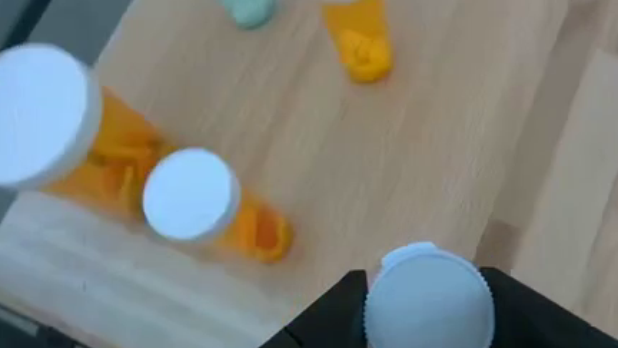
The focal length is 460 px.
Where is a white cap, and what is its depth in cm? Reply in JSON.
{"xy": [27, 105], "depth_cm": 13.7}
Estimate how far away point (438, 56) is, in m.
0.20
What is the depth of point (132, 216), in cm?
19.1
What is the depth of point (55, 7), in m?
1.43
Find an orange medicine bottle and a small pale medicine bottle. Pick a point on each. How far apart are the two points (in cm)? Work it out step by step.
Orange medicine bottle: at (50, 136), depth ≈ 13.3 cm
Small pale medicine bottle: at (203, 211), depth ≈ 12.6 cm
Offset across the image ≈ 5.2 cm
Depth offset = 13.3 - 12.6 = 0.7 cm
Distance = √(offset across the image² + depth offset²) = √(5.2² + 0.7²) = 5.2 cm
